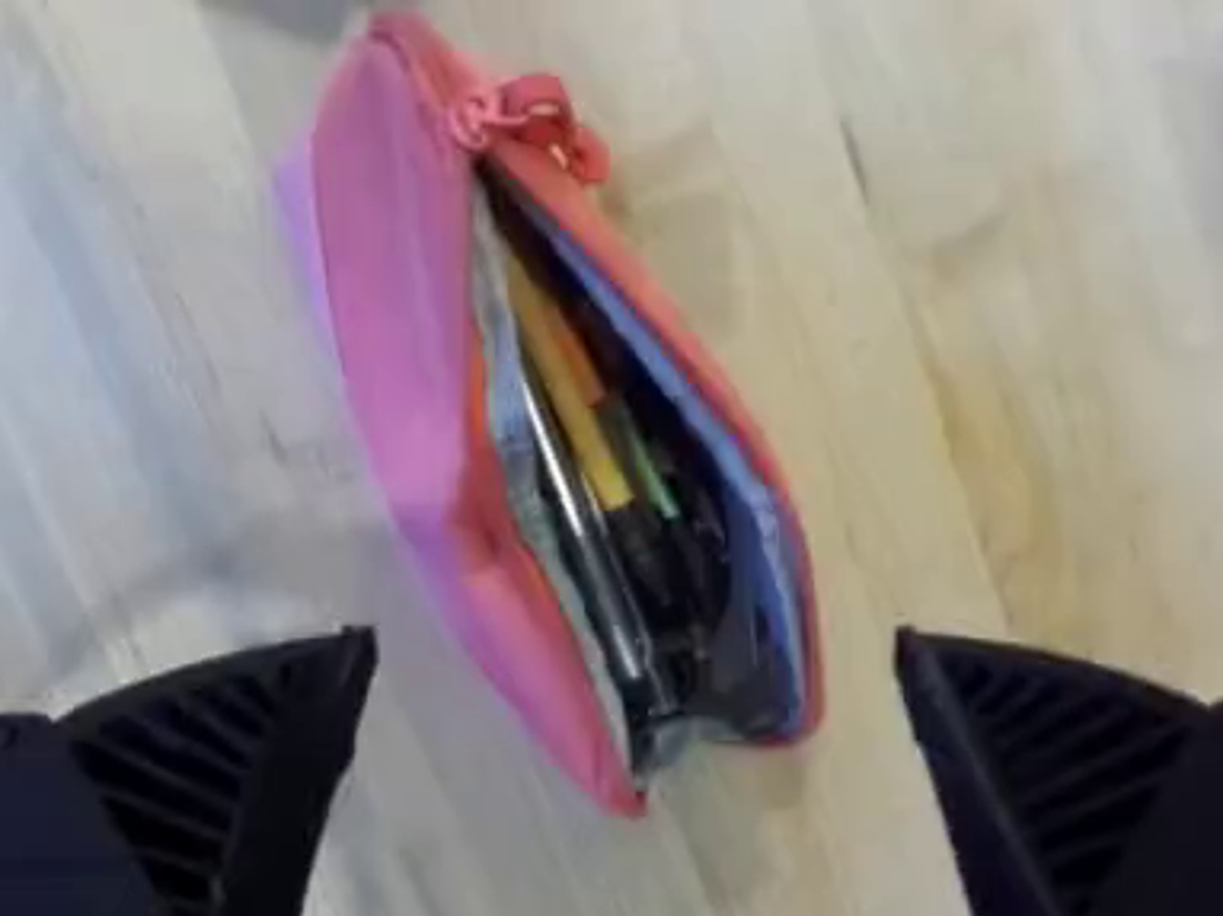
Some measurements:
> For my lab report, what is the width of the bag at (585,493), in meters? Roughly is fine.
Looks like 0.09 meters.
